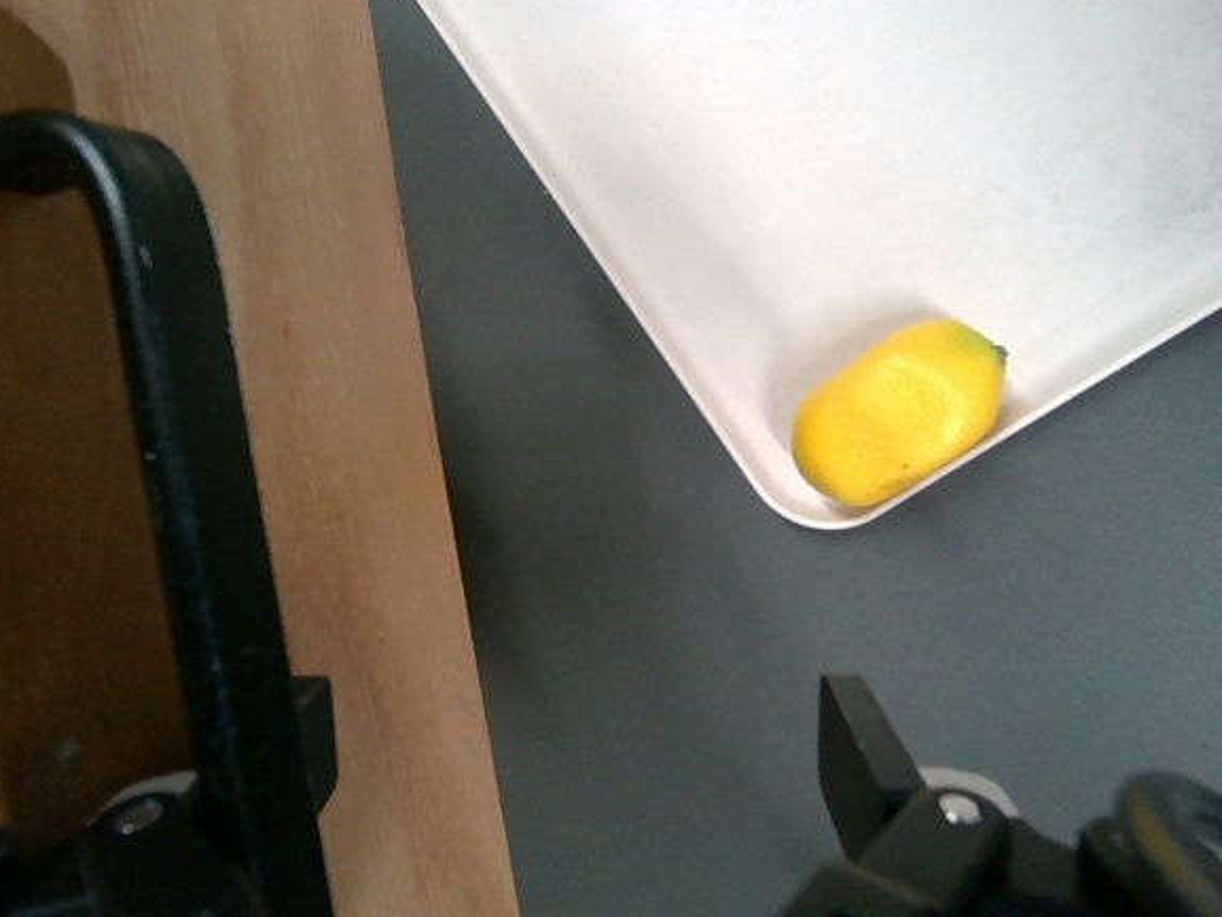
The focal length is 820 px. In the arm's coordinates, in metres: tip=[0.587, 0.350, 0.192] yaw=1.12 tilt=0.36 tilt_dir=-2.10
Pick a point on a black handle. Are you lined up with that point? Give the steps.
Black handle: at (257, 810)
Going straight down, the gripper lands at: (771, 489)
Offset right in the image ≈ -0.020 m
Offset up in the image ≈ 0.005 m (measured parallel to the ground, though from here the point appears below the landing spot)
Image right, in the arm's axes = (cos(yaw), sin(yaw)) = (cos(1.12), sin(1.12)) = (0.436, 0.900)
Image up, in the arm's axes = (-sin(yaw), cos(yaw)) = (-0.900, 0.436)
Move = offset right × image right + offset up × image up = -0.020 × (0.436, 0.900) + 0.005 × (-0.900, 0.436) = (-0.013, -0.016) m
Target = tip + move = (0.587, 0.350) + (-0.013, -0.016) = (0.574, 0.334) m
Length of the move = √((-0.013)² + (-0.016)²) = 0.021 m
Lined up (within 0.02 m)? 0.021 ≥ 0.02, so no
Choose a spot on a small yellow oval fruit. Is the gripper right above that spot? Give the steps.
Small yellow oval fruit: at (915, 399)
Going straight down, the gripper lands at: (771, 489)
Offset right in the image ≈ 0.058 m
Offset up in the image ≈ 0.041 m
Image right, in the arm's axes = (cos(yaw), sin(yaw)) = (cos(1.12), sin(1.12)) = (0.436, 0.900)
Image up, in the arm's axes = (-sin(yaw), cos(yaw)) = (-0.900, 0.436)
Move = offset right × image right + offset up × image up = 0.058 × (0.436, 0.900) + 0.041 × (-0.900, 0.436) = (-0.012, 0.070) m
Target = tip + move = (0.587, 0.350) + (-0.012, 0.070) = (0.575, 0.420) m
Length of the move = √((-0.012)² + 0.070²) = 0.071 m
Lined up (within 0.02 m)? 0.071 ≥ 0.02, so no
